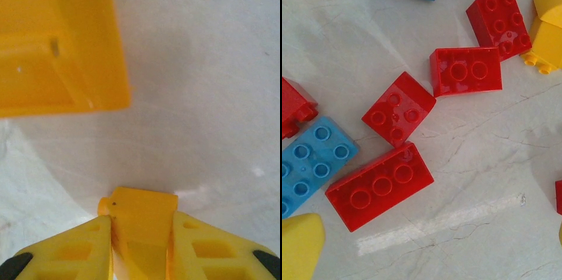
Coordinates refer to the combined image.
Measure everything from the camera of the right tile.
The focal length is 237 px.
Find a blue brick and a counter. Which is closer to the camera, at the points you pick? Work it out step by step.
Blue brick: pixel (301, 171), depth: about 14.4 cm
Counter: pixel (491, 148), depth: about 20.1 cm
Depths: 14.4 < 20.1
Answer: blue brick
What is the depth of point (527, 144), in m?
0.210
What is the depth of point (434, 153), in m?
0.187
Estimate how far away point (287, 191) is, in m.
0.142
